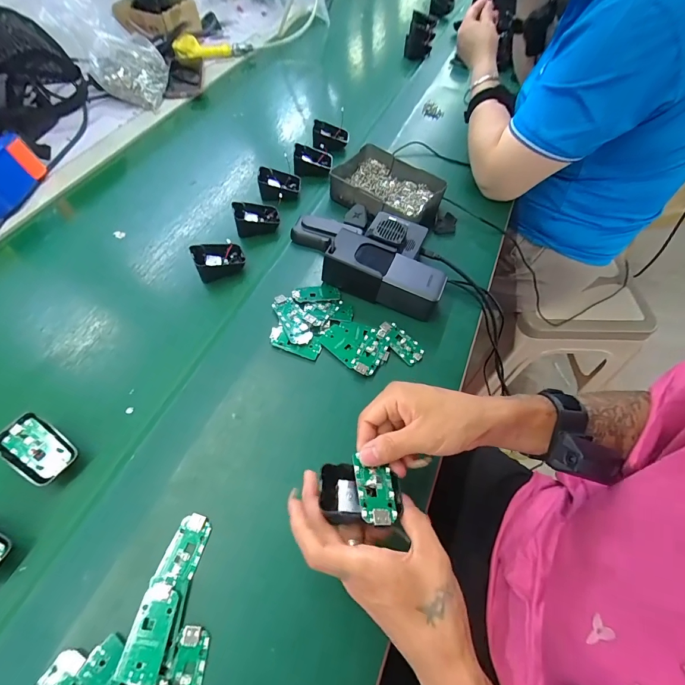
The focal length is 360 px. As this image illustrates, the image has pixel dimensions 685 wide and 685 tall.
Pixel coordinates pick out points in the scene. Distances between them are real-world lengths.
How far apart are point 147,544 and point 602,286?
39.14 inches

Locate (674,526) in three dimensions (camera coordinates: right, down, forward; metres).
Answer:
(0.235, 0.130, 0.251)

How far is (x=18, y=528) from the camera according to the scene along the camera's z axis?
346 millimetres

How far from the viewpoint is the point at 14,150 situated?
55.5 cm

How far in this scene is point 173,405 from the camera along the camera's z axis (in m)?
0.397

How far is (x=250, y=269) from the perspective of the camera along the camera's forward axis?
1.722 ft

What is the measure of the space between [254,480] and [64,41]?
88.8 cm

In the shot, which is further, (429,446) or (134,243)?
(134,243)

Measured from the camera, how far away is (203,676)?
285 millimetres

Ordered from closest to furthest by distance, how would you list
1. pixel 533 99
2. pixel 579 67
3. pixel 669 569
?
pixel 669 569 < pixel 579 67 < pixel 533 99

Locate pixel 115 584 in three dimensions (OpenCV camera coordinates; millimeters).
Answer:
(-201, 214, 314)

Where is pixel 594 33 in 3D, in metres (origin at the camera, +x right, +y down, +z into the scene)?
(0.313, -0.384, 0.441)

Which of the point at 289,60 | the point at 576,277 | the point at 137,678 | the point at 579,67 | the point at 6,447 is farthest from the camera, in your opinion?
the point at 289,60

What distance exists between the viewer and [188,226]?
559 millimetres

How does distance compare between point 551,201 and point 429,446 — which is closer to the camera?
point 429,446

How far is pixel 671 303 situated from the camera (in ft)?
4.734

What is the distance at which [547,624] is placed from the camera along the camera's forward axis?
1.095ft

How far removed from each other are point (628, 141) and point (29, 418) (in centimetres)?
82.2

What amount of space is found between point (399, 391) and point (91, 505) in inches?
12.74

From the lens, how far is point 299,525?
0.256m

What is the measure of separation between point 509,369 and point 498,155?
0.524m

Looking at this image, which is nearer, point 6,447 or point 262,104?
point 6,447

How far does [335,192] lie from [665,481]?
1.760 ft
